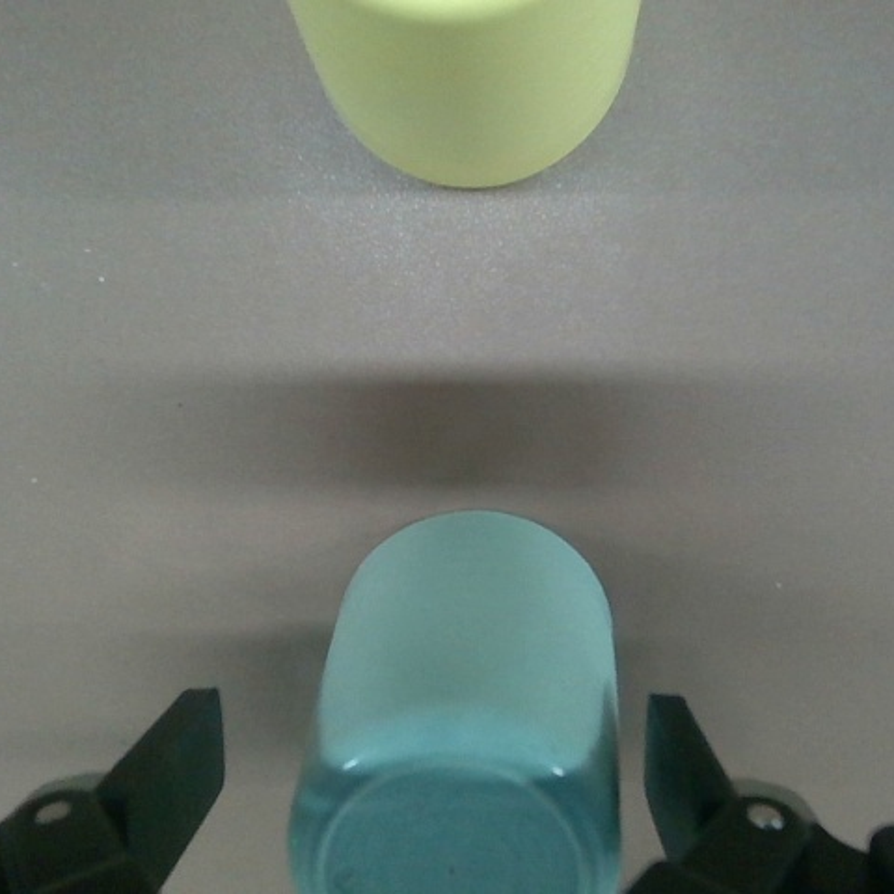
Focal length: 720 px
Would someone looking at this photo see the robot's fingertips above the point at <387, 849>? Yes.
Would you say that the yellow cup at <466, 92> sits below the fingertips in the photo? No.
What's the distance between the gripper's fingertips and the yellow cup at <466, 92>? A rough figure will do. Looks like 5 inches.
